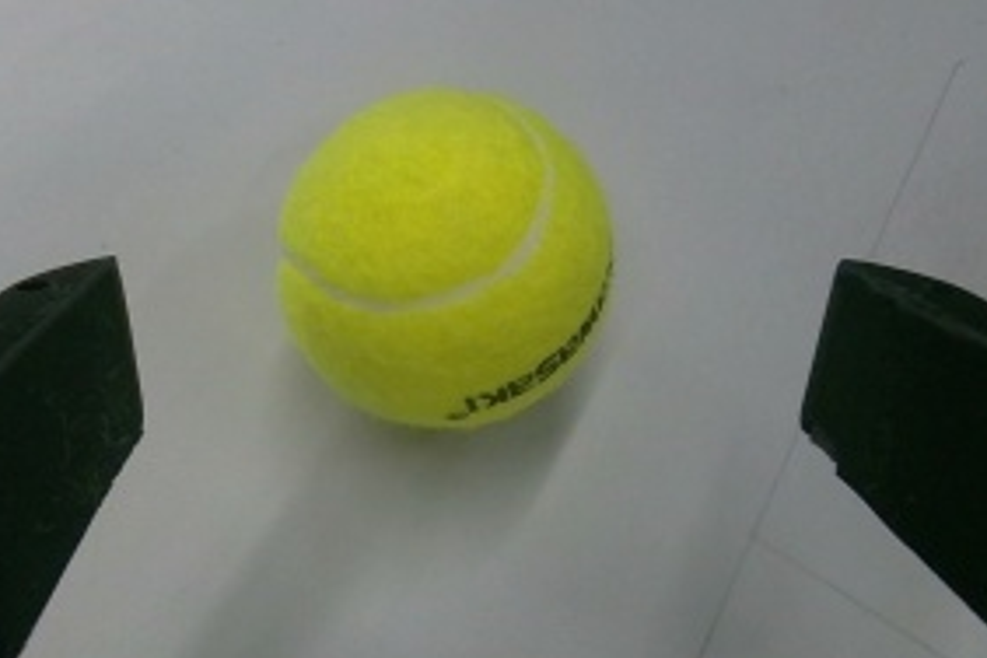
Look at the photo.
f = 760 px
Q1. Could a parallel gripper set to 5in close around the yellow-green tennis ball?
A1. yes

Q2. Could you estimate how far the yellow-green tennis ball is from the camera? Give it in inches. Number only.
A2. 4.8

